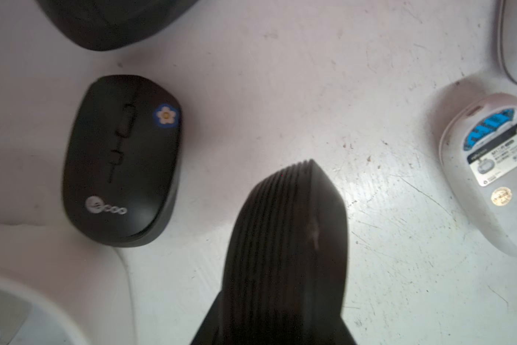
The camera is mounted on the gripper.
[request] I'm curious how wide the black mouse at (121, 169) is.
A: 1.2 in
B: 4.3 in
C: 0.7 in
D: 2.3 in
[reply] D
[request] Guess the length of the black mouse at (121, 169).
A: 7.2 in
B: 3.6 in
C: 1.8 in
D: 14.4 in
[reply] B
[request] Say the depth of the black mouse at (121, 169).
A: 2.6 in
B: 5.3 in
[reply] B
